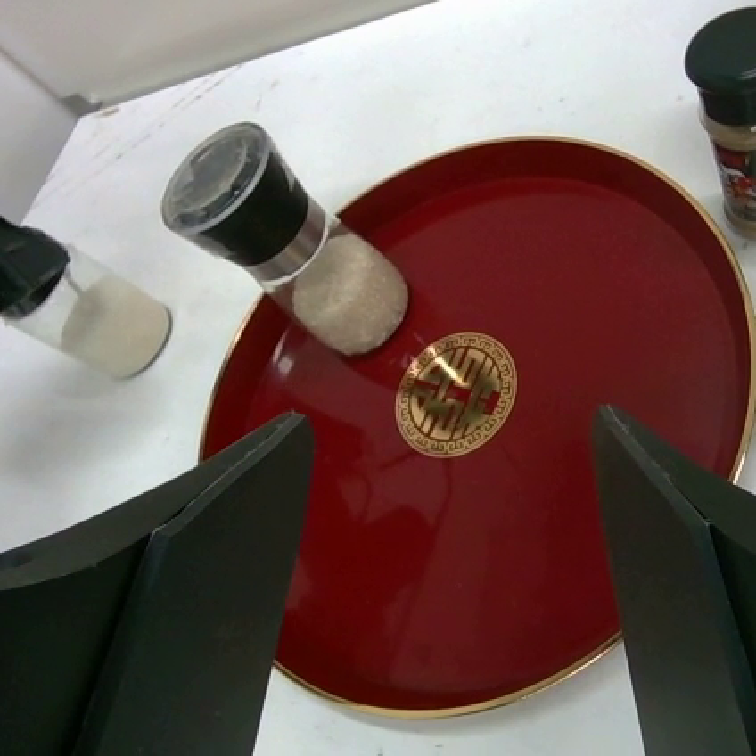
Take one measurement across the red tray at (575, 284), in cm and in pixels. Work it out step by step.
Actual size: about 29.3 cm
Opposite edges: (291, 676), (652, 170)
Apparent size = sqrt((652 - 291)^2 + (676 - 170)^2) = 622 px
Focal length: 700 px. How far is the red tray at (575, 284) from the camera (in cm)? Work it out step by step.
Distance from the camera = focal length * actual size / apparent size = 700 * 29.3 / 622 = 33.0 cm
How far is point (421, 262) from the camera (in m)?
0.42
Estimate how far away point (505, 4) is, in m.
0.52
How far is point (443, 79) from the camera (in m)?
0.51
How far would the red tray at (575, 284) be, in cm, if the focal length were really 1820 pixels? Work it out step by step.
Distance from the camera = focal length * actual size / apparent size = 1820 * 29.3 / 622 = 85.7 cm
